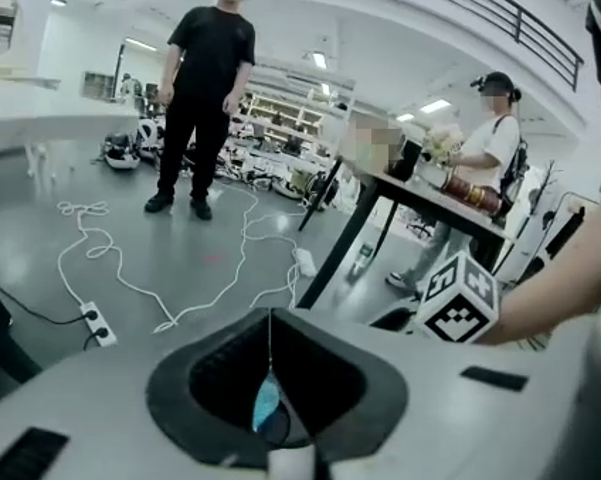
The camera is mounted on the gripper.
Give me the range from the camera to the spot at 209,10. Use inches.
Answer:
30.7 in
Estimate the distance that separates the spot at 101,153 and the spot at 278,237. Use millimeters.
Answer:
2034 mm
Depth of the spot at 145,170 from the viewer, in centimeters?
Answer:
172.4 cm
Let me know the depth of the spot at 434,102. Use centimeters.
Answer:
358.0 cm
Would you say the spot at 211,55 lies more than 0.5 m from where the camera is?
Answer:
yes
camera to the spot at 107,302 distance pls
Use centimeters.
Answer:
65.3 cm
